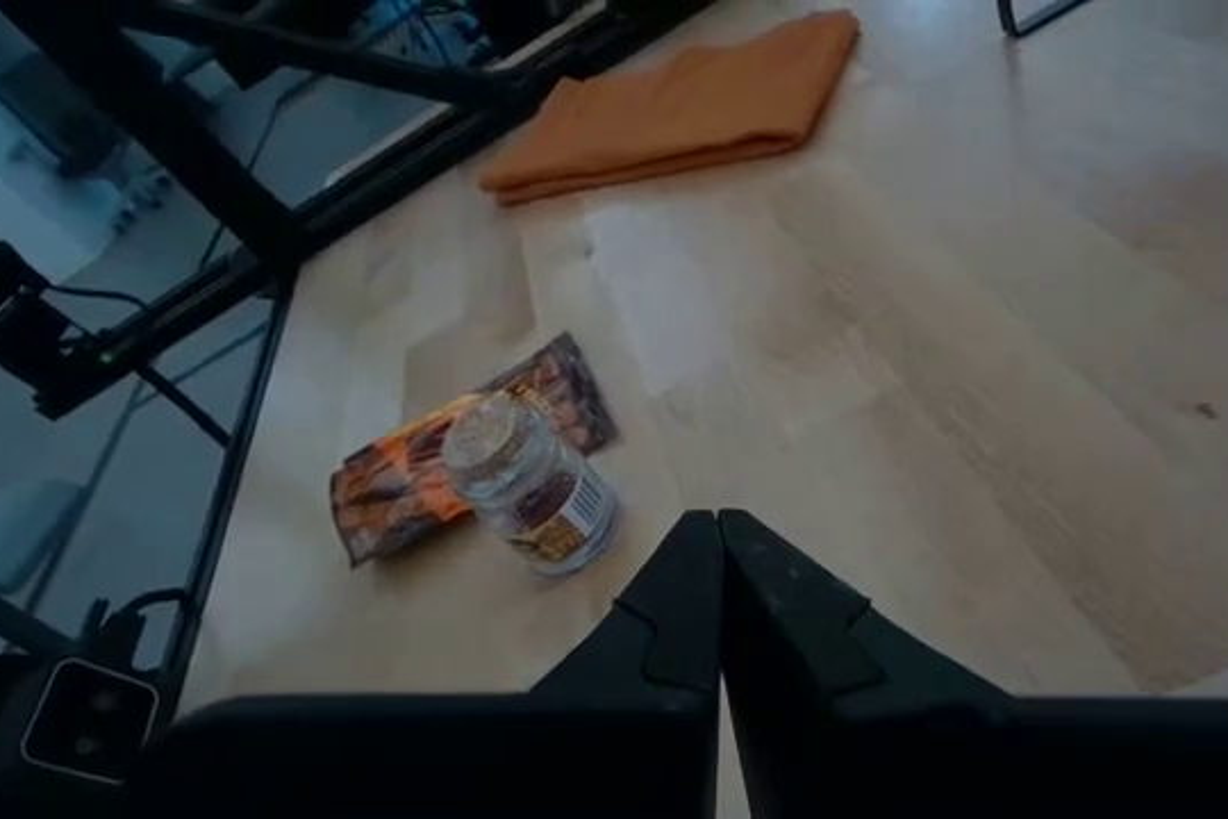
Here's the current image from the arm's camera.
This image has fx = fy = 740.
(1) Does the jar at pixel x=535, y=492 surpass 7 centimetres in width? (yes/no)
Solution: no
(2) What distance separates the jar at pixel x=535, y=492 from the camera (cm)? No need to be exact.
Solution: 24
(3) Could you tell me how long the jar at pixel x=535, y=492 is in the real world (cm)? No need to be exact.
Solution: 7
